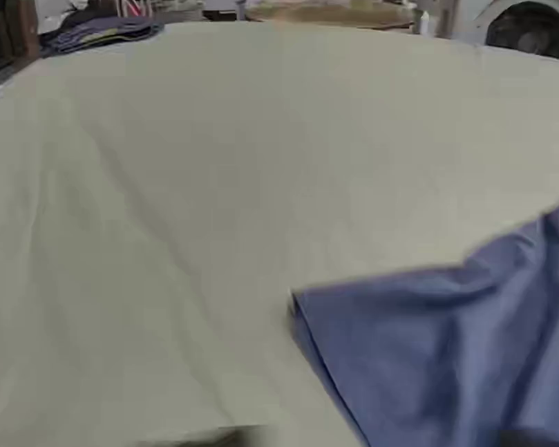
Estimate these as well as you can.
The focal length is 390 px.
line length the surface at <250, 186> to the surface at <360, 137> (cm) ... 13
estimated depth of the surface at <302, 356> (cm) ... 23
d(the surface at <320, 232>, the surface at <420, 19>) (cm) ... 148
depth of the surface at <376, 395> (cm) ... 20
